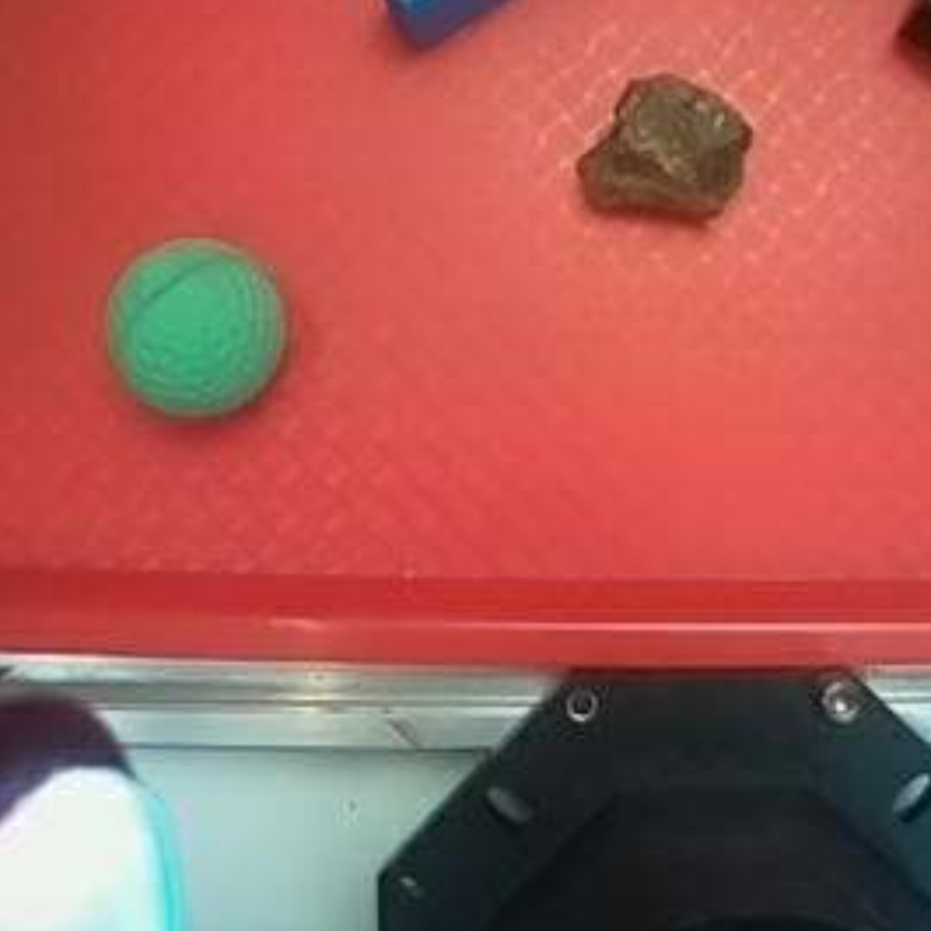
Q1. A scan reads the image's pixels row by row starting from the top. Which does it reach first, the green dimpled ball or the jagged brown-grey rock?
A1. the jagged brown-grey rock

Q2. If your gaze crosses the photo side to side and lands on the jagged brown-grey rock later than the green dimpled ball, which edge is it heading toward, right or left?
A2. right

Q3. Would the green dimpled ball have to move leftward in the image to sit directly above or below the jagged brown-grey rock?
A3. no

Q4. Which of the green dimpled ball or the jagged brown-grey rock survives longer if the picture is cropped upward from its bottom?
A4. the jagged brown-grey rock

